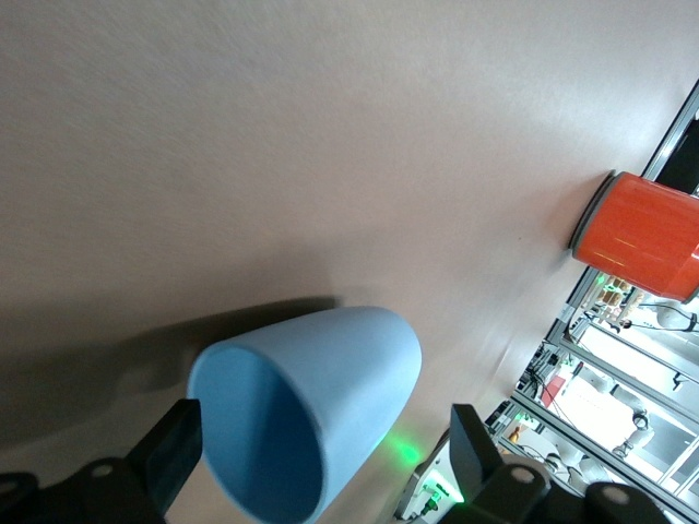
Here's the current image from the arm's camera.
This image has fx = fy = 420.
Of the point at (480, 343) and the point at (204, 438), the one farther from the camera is the point at (480, 343).
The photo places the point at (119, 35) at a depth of 103 millimetres.
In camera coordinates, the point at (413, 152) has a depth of 230 millimetres.
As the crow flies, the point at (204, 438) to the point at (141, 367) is 42 millimetres.
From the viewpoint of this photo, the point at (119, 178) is 119 millimetres away.
